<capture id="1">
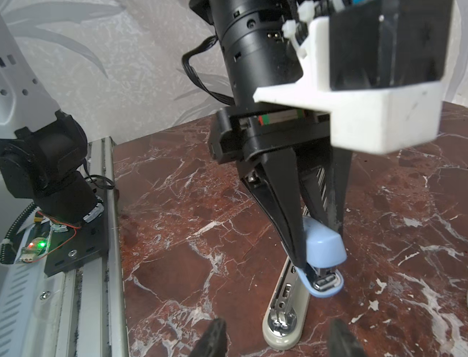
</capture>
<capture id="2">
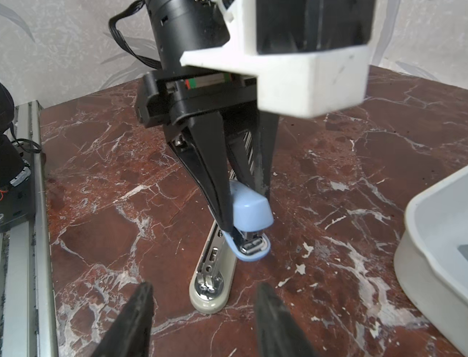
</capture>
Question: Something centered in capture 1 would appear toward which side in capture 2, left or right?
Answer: left

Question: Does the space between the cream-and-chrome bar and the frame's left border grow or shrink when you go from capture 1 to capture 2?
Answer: shrink

